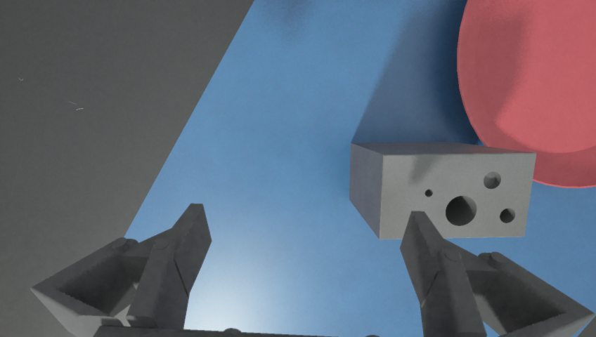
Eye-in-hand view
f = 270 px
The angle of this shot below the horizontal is 80°.
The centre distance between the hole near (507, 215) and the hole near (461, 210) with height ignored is 2.6 centimeters.
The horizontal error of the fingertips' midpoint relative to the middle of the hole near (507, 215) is 11.2 centimeters.
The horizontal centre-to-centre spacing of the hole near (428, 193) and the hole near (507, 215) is 4.6 centimeters.
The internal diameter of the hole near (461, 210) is 1.7 centimeters.
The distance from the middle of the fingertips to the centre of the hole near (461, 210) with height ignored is 8.6 centimeters.
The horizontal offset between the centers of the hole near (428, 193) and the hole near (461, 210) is 2.1 centimeters.
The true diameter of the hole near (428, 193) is 0.4 centimeters.
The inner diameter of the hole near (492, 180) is 1.0 centimeters.
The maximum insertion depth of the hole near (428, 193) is 0.5 centimeters.
